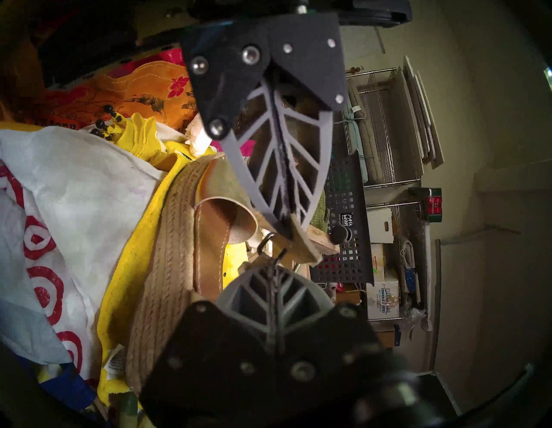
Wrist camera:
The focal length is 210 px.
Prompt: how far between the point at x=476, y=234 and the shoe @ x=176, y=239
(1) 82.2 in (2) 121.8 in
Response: (2) 121.8 in

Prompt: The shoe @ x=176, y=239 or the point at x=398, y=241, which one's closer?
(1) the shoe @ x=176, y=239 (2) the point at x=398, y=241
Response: (1) the shoe @ x=176, y=239

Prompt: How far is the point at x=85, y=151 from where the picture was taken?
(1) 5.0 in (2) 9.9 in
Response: (1) 5.0 in

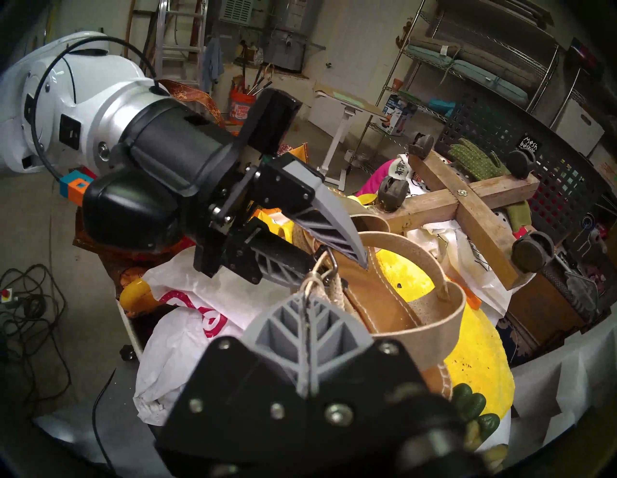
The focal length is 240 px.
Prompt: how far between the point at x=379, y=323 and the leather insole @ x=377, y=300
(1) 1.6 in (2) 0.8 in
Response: (2) 0.8 in

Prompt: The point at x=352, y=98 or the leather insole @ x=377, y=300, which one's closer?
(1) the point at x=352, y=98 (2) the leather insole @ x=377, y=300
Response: (2) the leather insole @ x=377, y=300

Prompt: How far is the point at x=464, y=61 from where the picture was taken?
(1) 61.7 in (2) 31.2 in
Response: (1) 61.7 in

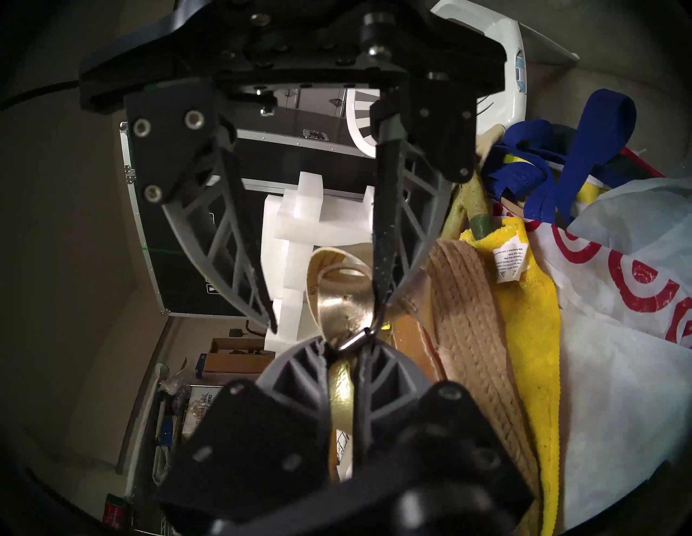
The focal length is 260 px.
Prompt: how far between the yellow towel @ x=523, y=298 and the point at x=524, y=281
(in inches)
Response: 0.5 in

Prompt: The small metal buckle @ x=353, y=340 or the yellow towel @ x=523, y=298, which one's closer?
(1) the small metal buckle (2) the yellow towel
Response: (1) the small metal buckle

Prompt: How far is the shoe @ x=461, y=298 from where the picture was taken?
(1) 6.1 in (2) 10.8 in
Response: (1) 6.1 in

